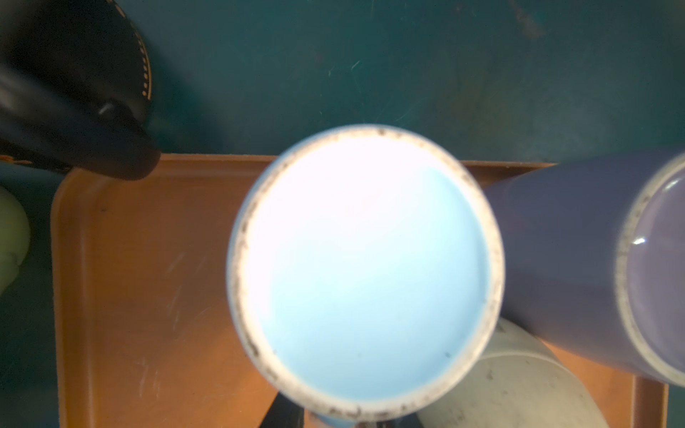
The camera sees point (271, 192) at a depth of 5.0 cm.
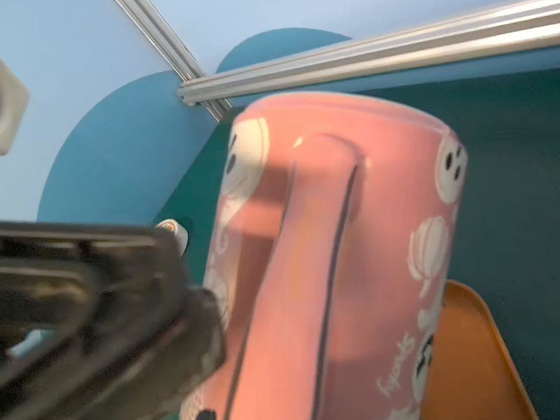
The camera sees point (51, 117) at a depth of 57.9 cm.
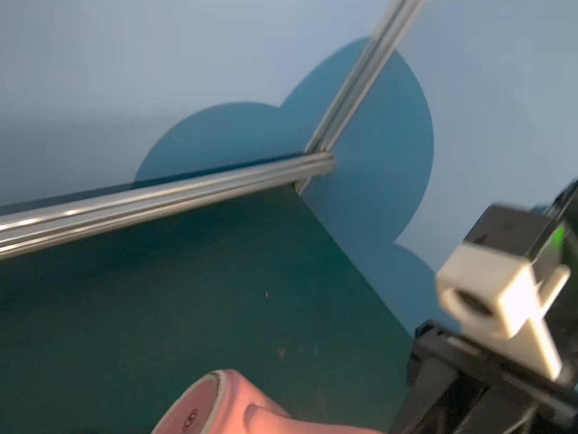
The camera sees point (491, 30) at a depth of 58.7 cm.
